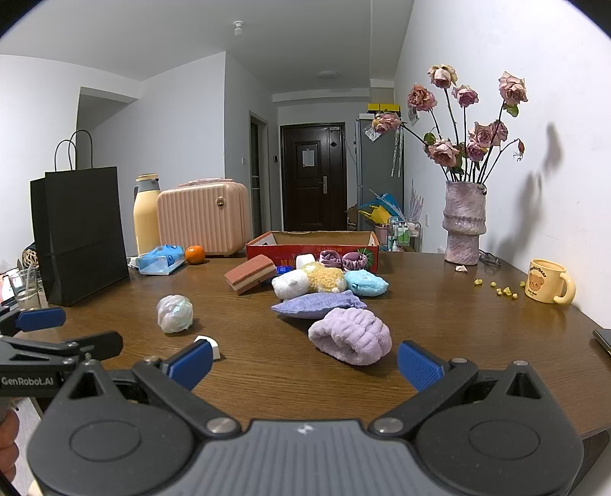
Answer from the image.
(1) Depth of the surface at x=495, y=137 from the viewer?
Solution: Roughly 0.55 meters from the viewpoint.
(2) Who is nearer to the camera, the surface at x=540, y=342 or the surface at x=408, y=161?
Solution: The surface at x=540, y=342 sits closer.
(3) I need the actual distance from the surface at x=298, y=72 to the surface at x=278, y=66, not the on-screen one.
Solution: approx 0.38 meters
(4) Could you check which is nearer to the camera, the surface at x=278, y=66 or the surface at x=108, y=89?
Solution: The nearer one is the surface at x=108, y=89.
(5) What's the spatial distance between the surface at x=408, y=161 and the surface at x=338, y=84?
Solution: My estimate is 2.34 meters.
